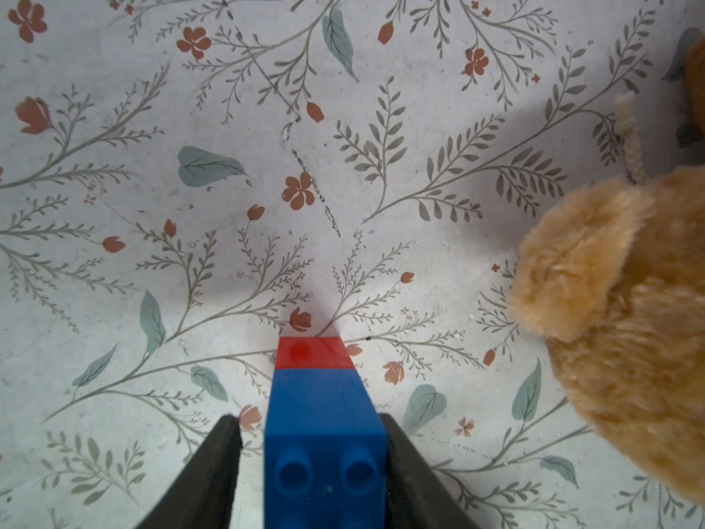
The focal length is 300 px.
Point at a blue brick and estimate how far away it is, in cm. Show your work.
Pixel: (325, 432)
Edges: (264, 448), (386, 448)
Span in the image = 386 - 264 = 122 px
Physical span ~ 3.1 cm
Distance = focal length * physical span / span in the image = 300 * 3.1 / 122 = 7.6 cm
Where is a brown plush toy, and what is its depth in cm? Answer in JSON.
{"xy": [634, 289], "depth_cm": 9.0}
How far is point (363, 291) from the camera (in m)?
0.15
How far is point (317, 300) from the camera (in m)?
0.15
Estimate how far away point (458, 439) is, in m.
0.15
